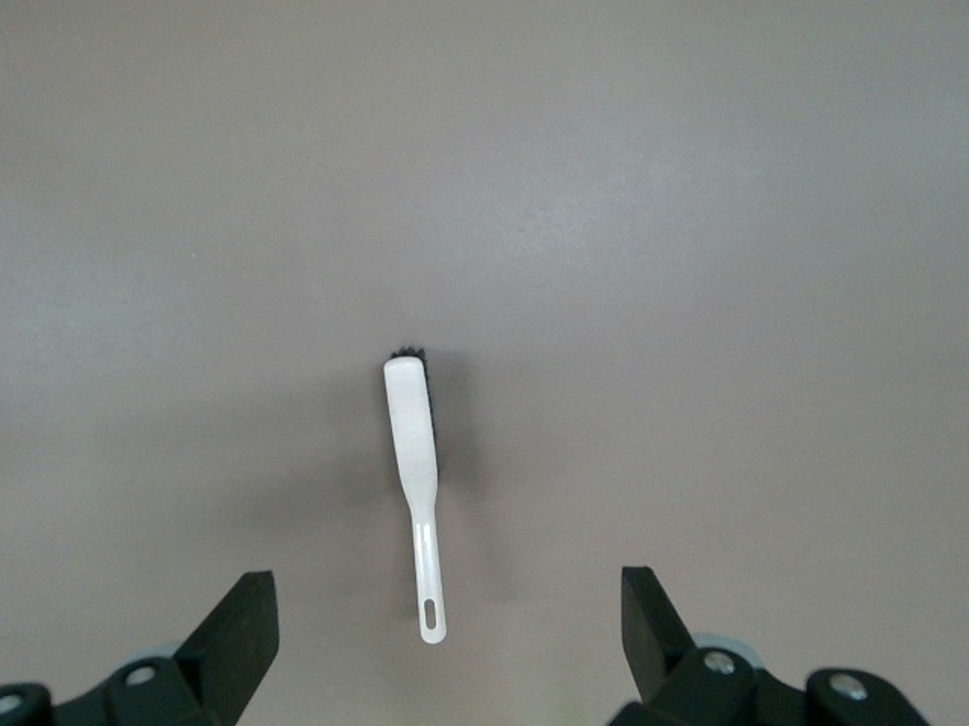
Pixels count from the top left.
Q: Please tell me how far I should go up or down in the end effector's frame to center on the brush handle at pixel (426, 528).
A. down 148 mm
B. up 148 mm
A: A. down 148 mm
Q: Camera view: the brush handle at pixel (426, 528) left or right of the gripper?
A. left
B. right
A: A. left
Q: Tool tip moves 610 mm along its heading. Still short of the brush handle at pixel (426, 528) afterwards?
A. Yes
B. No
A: B. No
